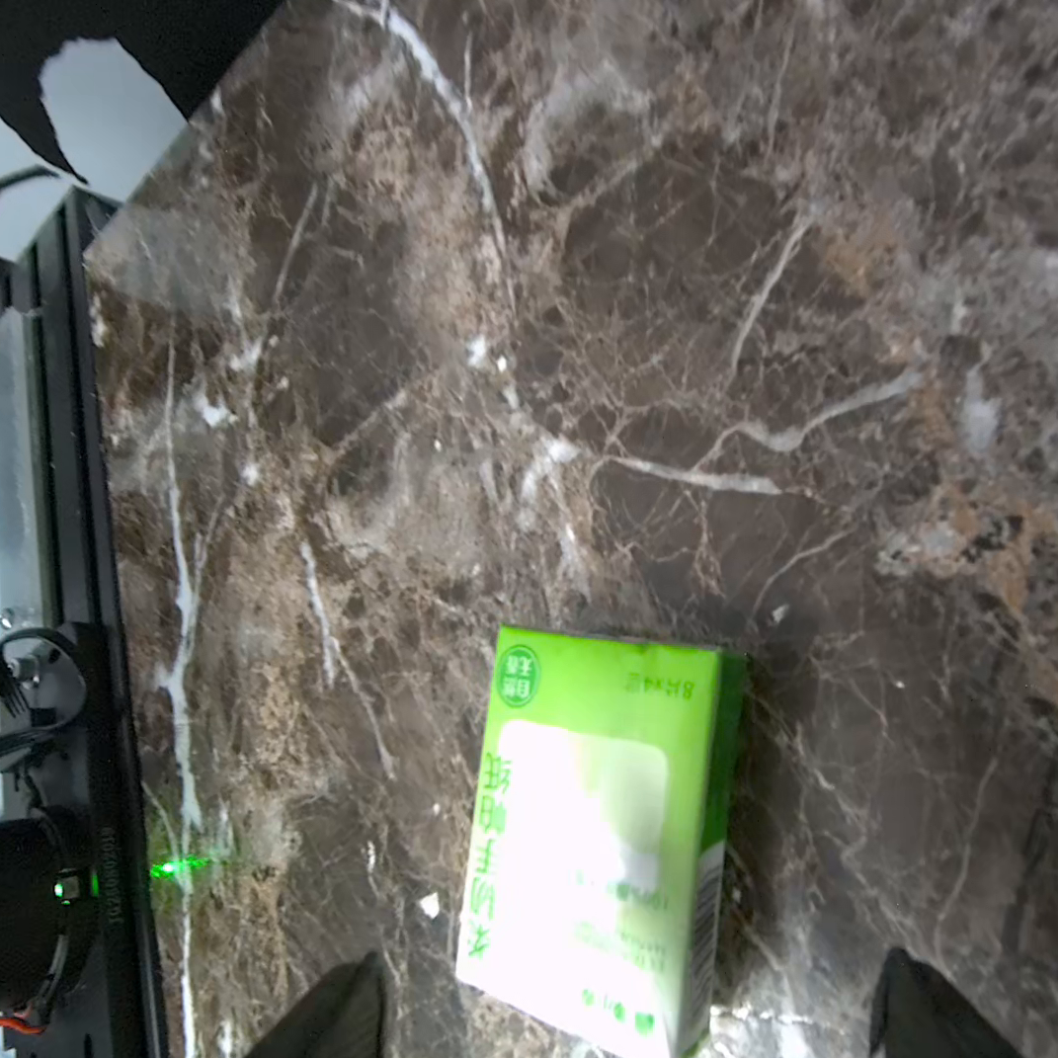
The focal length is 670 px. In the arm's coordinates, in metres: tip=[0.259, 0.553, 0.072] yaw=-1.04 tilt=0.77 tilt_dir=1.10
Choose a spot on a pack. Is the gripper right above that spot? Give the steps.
Pack: at (597, 841)
Where the gripper would land: (688, 942)
Offset right in the image ≈ -0.018 m
Offset up in the image ≈ 0.015 m
Image right, in the arm's axes = (cos(yaw), sin(yaw)) = (cos(-1.04), sin(-1.04)) = (0.506, -0.862)
Image up, in the arm's axes = (-sin(yaw), cos(yaw)) = (0.862, 0.506)
Move = offset right × image right + offset up × image up = -0.018 × (0.506, -0.862) + 0.015 × (0.862, 0.506) = (0.004, 0.023) m
Target = tip + move = (0.259, 0.553) + (0.004, 0.023) = (0.263, 0.576) m
Length of the move = √(0.004² + 0.023²) = 0.023 m
Lined up (within 0.02 m)? 0.023 ≥ 0.02, so no
